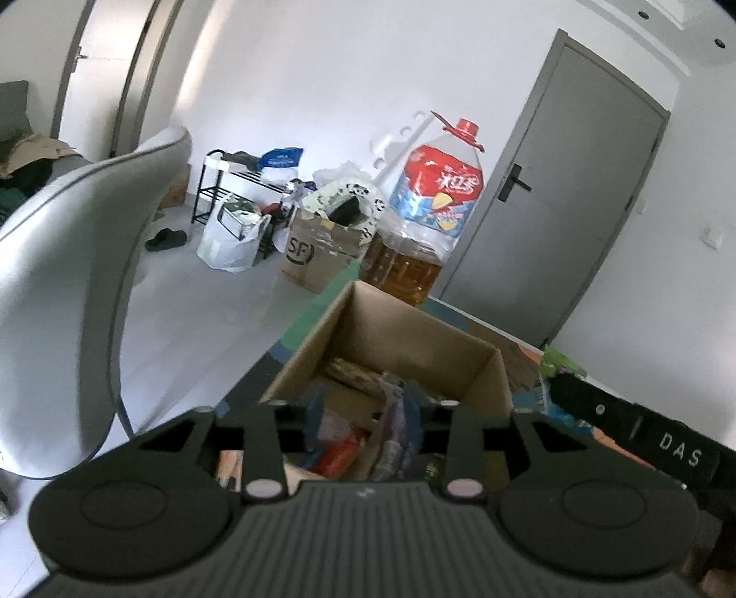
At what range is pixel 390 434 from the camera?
0.220 metres

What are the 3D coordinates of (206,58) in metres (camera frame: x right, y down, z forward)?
(-1.103, -1.730, 1.723)

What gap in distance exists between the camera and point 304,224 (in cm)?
172.9

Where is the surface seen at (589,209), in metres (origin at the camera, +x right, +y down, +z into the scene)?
(1.313, -0.572, 1.634)

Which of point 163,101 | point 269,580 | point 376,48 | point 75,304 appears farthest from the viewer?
point 163,101

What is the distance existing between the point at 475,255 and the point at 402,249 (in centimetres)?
159.6

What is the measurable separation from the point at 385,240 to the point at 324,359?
213mm

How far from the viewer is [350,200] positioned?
162.8 cm

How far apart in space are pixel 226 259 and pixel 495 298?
1.582 meters

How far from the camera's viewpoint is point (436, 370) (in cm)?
32.6

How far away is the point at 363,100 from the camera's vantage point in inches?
66.57

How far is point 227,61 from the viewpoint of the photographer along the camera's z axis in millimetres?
1713

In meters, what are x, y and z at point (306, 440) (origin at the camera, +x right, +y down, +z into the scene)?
(-0.018, 0.041, 0.099)

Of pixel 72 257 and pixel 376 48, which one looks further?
pixel 376 48

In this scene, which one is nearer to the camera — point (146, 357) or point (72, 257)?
point (72, 257)

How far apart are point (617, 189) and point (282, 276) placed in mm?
2055

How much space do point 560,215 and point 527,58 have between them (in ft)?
3.101

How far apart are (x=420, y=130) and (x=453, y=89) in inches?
12.53

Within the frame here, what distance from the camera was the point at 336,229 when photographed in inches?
67.11

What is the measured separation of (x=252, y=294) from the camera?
5.551 feet

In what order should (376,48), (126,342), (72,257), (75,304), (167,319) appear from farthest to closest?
1. (376,48)
2. (167,319)
3. (126,342)
4. (75,304)
5. (72,257)

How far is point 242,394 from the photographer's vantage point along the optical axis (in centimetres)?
27.5

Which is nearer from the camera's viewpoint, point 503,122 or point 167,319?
point 167,319
